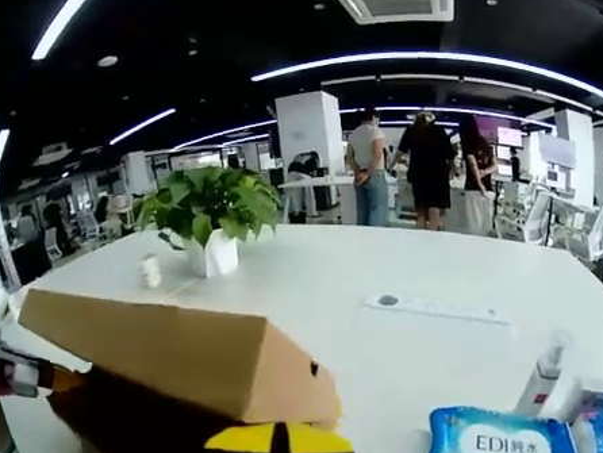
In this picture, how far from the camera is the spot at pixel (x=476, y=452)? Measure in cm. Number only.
15.6
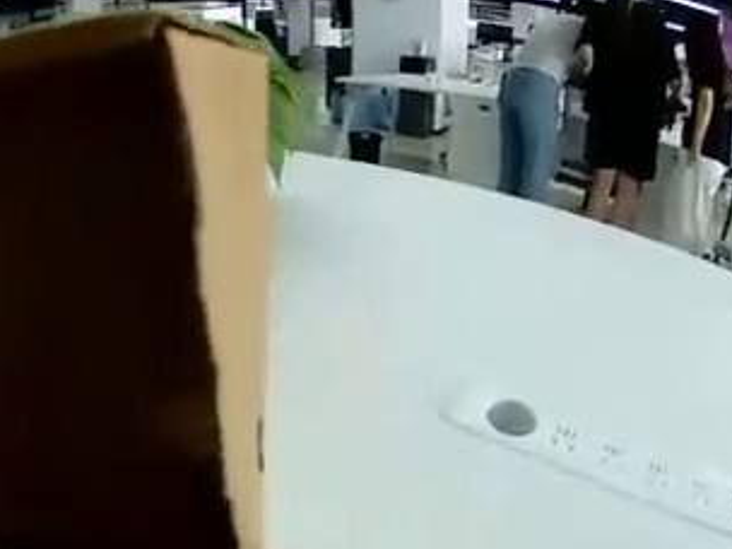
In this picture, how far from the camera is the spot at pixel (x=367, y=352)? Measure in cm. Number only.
42.8
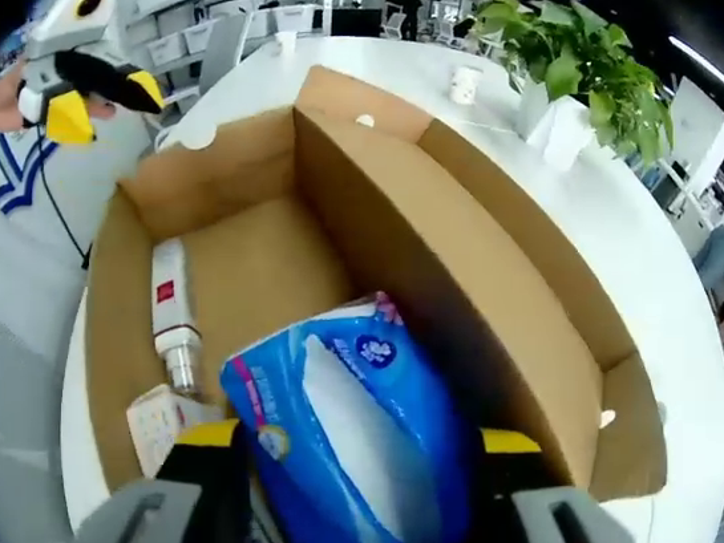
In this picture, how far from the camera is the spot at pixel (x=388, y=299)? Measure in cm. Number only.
15.2
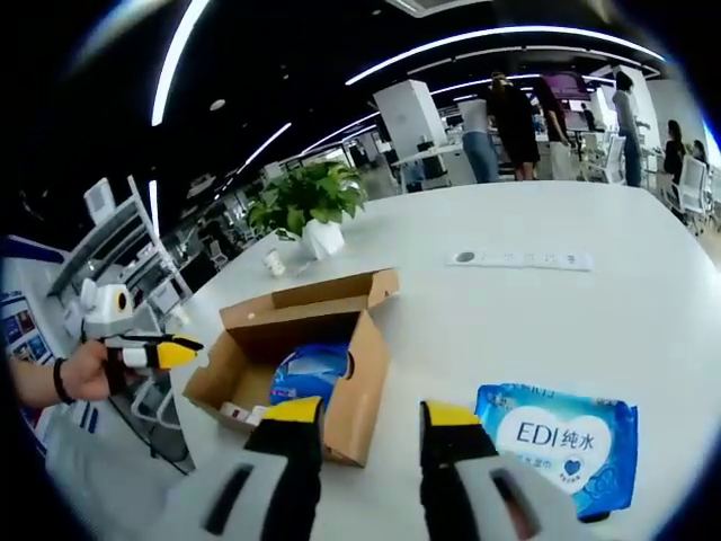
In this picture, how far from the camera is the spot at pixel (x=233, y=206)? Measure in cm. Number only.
516.4
